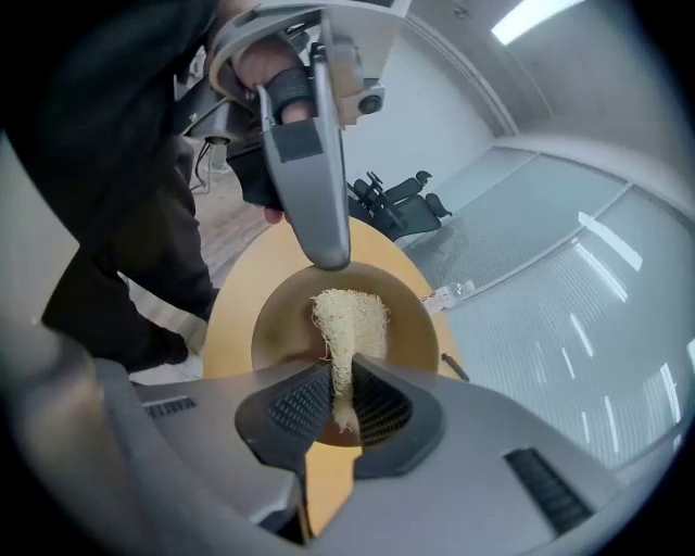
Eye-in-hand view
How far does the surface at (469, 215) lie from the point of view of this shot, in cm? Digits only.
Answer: 138.9
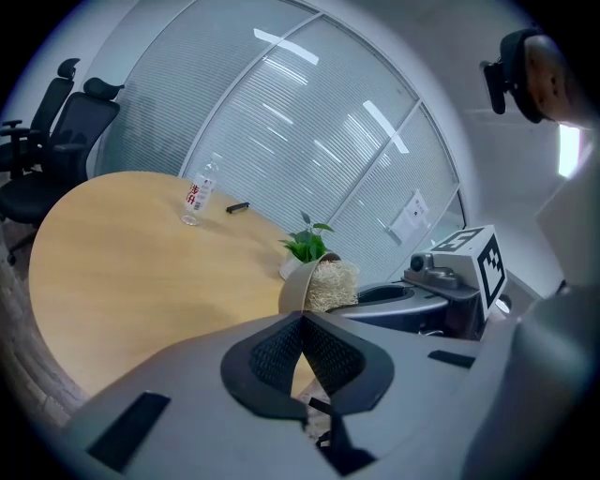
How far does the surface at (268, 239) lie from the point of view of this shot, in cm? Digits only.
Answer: 65.5
